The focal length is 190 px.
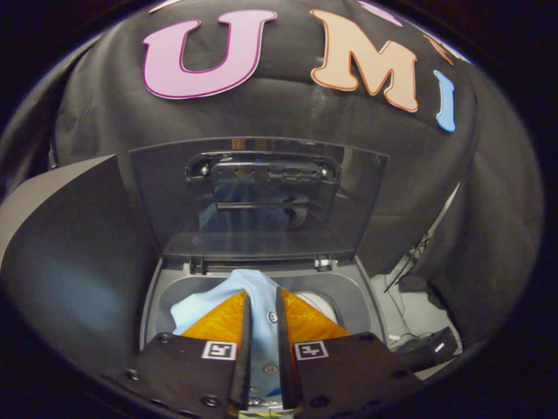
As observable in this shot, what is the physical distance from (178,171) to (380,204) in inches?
21.30

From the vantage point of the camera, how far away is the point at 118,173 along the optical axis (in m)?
0.19

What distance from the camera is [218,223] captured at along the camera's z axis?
0.26 meters

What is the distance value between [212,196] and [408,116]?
518 mm

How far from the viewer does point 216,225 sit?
0.26m

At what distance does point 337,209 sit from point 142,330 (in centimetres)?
35.0

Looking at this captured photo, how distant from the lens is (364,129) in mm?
378

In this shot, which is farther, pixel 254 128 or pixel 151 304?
pixel 254 128

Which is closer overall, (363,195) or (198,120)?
(363,195)

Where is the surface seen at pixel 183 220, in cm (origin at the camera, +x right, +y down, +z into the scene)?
(-13.4, 1.6, 24.6)

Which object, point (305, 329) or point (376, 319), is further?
point (376, 319)

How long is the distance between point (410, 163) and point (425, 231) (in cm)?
44.7

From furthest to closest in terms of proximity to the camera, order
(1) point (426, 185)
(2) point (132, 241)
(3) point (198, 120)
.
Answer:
(1) point (426, 185)
(3) point (198, 120)
(2) point (132, 241)

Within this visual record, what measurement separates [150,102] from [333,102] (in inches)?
15.68

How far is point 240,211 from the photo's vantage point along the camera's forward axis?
251mm

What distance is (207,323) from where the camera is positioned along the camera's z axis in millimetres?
84

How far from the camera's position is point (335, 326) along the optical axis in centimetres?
8.2

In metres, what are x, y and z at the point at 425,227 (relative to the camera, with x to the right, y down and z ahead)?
(0.650, 0.083, 0.657)

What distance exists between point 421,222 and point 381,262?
27.8cm

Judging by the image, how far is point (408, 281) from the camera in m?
1.15

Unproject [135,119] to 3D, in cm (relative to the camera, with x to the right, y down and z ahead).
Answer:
(-32.7, -24.8, 29.6)

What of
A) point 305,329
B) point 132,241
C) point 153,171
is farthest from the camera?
point 132,241

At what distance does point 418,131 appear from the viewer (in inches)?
15.09
